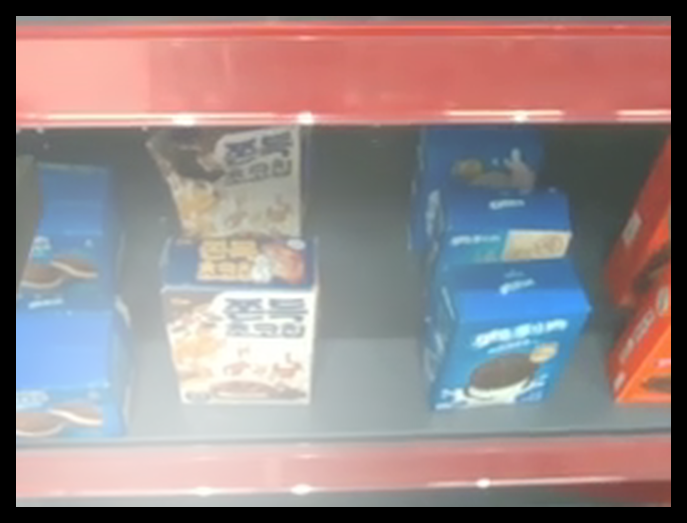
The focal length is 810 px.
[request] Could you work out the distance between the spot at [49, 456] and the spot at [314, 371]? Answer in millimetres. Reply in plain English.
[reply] distance from the spot at [49, 456] to the spot at [314, 371] is roughly 222 mm
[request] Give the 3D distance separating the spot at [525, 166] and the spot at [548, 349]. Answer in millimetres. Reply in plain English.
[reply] A straight line from the spot at [525, 166] to the spot at [548, 349] would be 151 mm long.
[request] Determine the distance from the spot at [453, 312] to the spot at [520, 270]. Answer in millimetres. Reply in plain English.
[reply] The direct distance between the spot at [453, 312] and the spot at [520, 270] works out to 62 mm.
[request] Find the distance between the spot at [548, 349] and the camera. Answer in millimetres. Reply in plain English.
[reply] The spot at [548, 349] sits 622 mm from the camera.
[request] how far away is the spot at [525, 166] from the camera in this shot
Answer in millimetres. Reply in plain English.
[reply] From the viewpoint of this photo, the spot at [525, 166] is 667 mm away.
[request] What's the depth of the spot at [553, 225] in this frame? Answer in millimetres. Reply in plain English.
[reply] Seen from the camera, the spot at [553, 225] lies at a depth of 613 mm.
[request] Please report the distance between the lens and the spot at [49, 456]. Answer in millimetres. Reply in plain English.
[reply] The spot at [49, 456] appears at a camera distance of 623 mm.
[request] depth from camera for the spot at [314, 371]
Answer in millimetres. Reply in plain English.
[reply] In this image, the depth of the spot at [314, 371] is roughly 682 mm.
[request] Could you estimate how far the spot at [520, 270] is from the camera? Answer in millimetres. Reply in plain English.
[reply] The spot at [520, 270] sits 609 mm from the camera.
